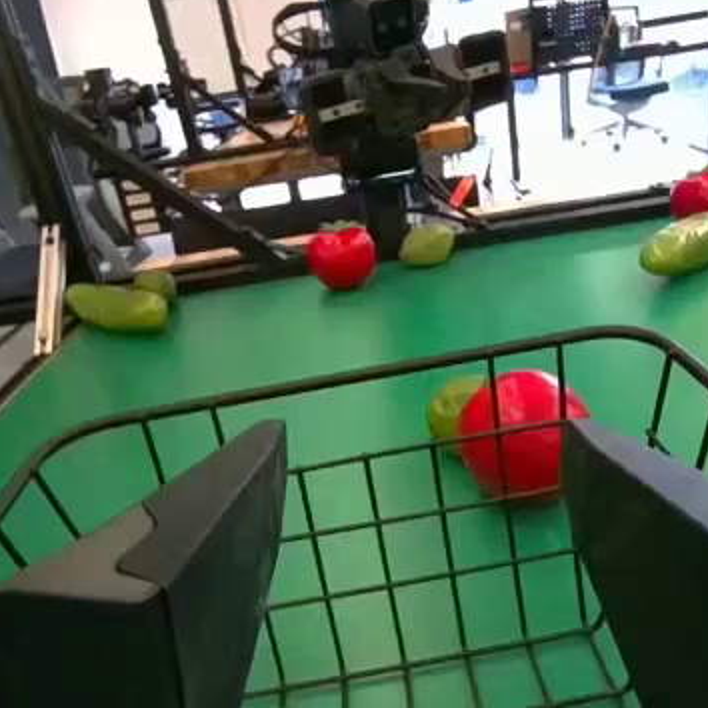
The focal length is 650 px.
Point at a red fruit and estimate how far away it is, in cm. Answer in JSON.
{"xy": [339, 251], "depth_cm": 65.1}
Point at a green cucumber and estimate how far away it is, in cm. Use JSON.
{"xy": [699, 239], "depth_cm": 57.3}
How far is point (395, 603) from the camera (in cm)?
26.8
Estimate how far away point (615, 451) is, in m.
0.091
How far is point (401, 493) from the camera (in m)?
0.362
